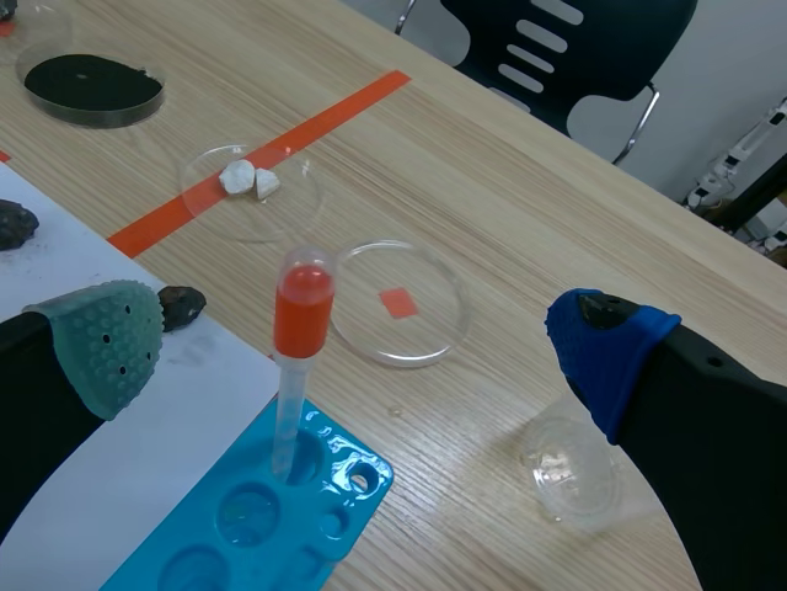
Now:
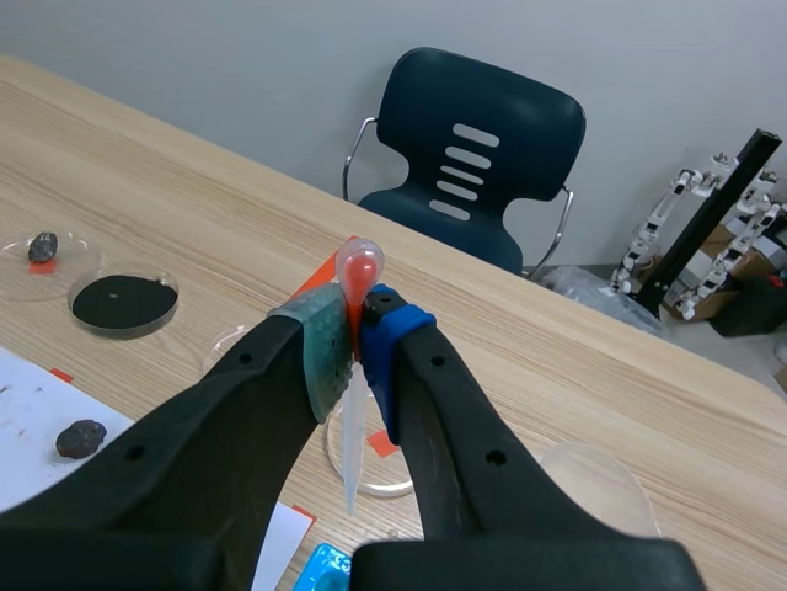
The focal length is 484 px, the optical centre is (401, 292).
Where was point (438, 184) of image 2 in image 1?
[500, 68]
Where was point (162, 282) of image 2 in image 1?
[148, 74]
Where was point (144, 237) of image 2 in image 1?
[134, 21]
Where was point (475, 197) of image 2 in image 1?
[540, 89]
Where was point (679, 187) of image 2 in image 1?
[777, 116]
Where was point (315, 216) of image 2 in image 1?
[353, 40]
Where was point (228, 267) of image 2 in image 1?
[234, 74]
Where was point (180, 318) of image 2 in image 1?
[163, 118]
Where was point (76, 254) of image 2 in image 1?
[42, 22]
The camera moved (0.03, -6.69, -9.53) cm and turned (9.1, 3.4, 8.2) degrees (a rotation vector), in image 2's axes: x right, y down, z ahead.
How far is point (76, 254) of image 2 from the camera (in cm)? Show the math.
Same point in image 1: (42, 22)
Lens distortion: small
Without the rotation = (42, 22) rotated by (-9.1, -3.4, -8.2) degrees = (-8, 158)
Shift in y = 158 - 254 = -96 px
Pixels from centre = 158 - 292 = -134 px
Depth = (focal length * move down - pixels from centre * move ahead) / shift = (484 * (-6.69) - (-134) * (-9.53)) / (-96) = (-3237.96 - 1277.02) / (-96) = -4514.98 / (-96) = 47.0 cm
